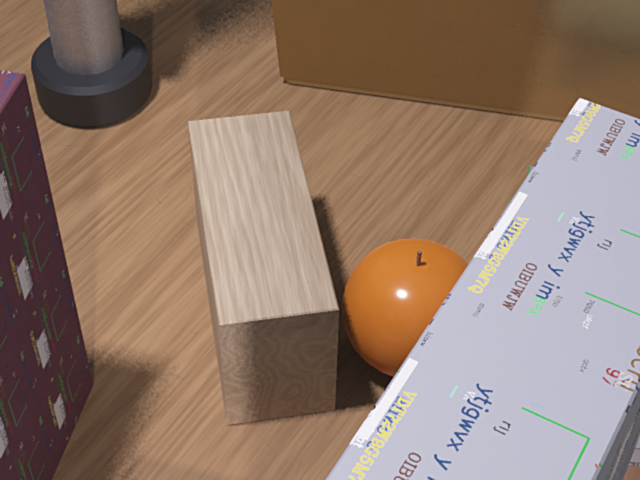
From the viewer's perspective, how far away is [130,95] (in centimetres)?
77.4

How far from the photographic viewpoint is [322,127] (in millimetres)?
786

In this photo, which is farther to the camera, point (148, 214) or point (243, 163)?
point (148, 214)

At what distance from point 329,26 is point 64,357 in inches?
11.71

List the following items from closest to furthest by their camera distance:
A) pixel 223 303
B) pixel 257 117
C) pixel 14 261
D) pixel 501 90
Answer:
pixel 14 261
pixel 223 303
pixel 257 117
pixel 501 90

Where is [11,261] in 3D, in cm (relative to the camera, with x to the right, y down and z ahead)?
(-13.4, 0.9, 49.2)

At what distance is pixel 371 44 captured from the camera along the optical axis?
75.8 cm

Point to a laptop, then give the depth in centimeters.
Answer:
[467,51], 74.5 centimeters

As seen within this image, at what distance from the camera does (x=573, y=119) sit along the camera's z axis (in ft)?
1.11

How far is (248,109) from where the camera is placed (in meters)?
0.80

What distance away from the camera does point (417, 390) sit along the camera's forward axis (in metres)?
0.27

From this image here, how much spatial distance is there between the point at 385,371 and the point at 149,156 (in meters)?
0.25

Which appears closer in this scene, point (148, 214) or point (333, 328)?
point (333, 328)

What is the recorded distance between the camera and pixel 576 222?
30.9 centimetres

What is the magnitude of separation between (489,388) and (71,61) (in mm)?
553

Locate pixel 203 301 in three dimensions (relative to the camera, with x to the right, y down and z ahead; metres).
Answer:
(-0.069, 0.037, 0.676)

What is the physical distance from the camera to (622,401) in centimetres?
26.9

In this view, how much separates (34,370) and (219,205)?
13.4cm
